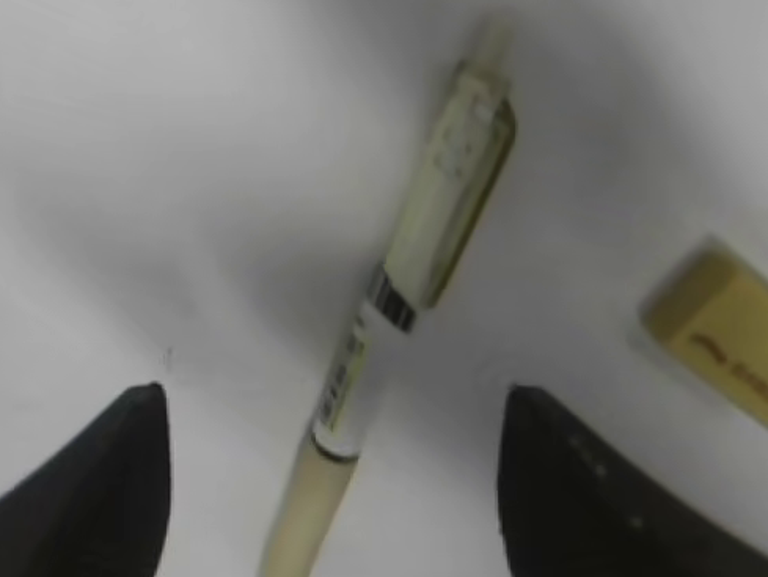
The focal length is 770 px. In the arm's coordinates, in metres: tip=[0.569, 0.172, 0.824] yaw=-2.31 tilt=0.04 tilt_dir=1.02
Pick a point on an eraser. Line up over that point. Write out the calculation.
Eraser: pixel (735, 354)
Going straight down, the gripper lands at: (339, 315)
Offset right in the image ≈ 0.080 m
Offset up in the image ≈ -0.003 m
Image right, in the arm's axes = (cos(yaw), sin(yaw)) = (cos(-2.31), sin(-2.31)) = (-0.674, -0.739)
Image up, in the arm's axes = (-sin(yaw), cos(yaw)) = (0.739, -0.674)
Move = offset right × image right + offset up × image up = 0.080 × (-0.674, -0.739) + (-0.003) × (0.739, -0.674) = (-0.056, -0.057) m
Target = tip + move = (0.569, 0.172) + (-0.056, -0.057) = (0.513, 0.115) m
Length of the move = √((-0.056)² + (-0.057)²) = 0.080 m
Lined up before moving (within 0.02 m)? 0.080 ≥ 0.02, so no
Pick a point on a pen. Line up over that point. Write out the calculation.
Pen: pixel (402, 305)
Going straight down, the gripper lands at: (339, 315)
Offset right in the image ≈ 0.013 m
Offset up in the image ≈ 0.006 m
Image right, in the arm's axes = (cos(yaw), sin(yaw)) = (cos(-2.31), sin(-2.31)) = (-0.674, -0.739)
Image up, in the arm's axes = (-sin(yaw), cos(yaw)) = (0.739, -0.674)
Move = offset right × image right + offset up × image up = 0.013 × (-0.674, -0.739) + 0.006 × (0.739, -0.674) = (-0.004, -0.014) m
Target = tip + move = (0.569, 0.172) + (-0.004, -0.014) = (0.565, 0.158) m
Length of the move = √((-0.004)² + (-0.014)²) = 0.015 m
Lined up before moving (within 0.02 m)? 0.015 < 0.02, so yes
